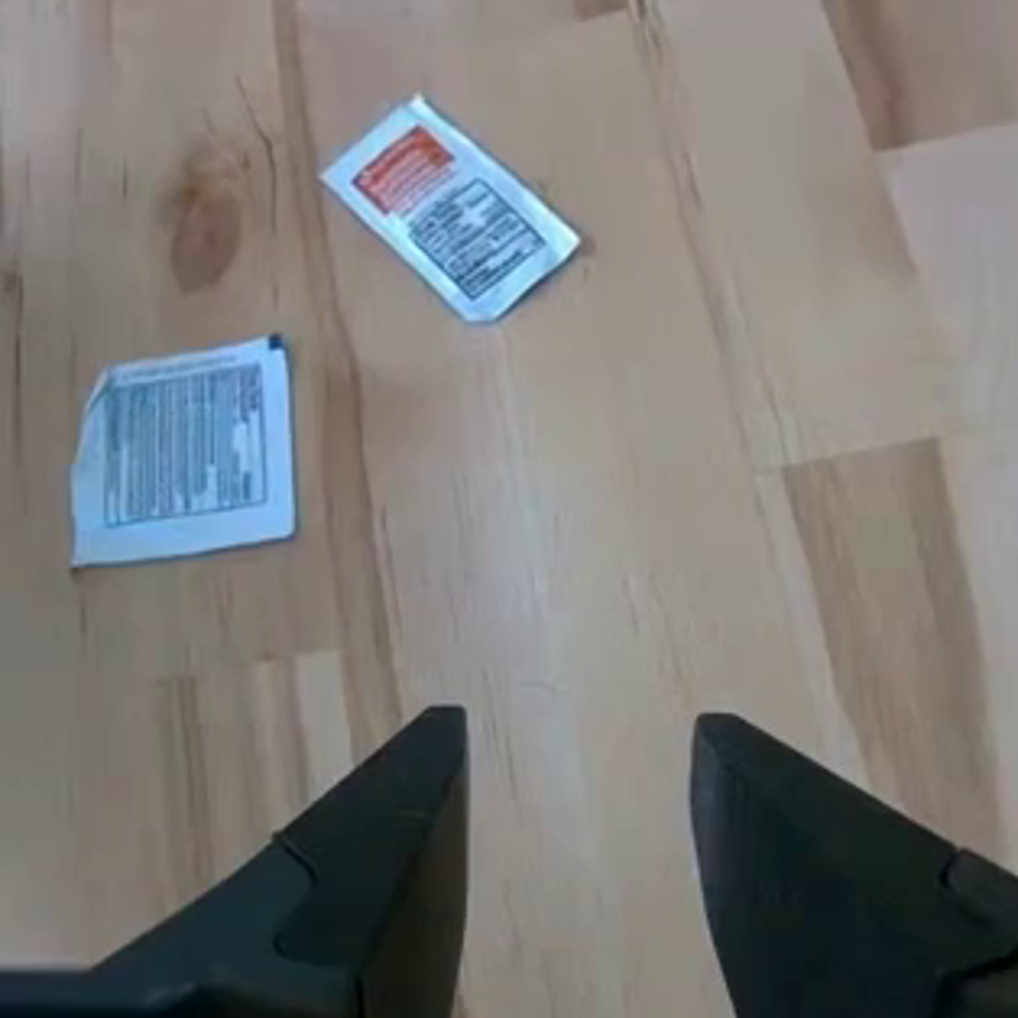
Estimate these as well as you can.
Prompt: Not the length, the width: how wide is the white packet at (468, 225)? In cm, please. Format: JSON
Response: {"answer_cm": 3.2}

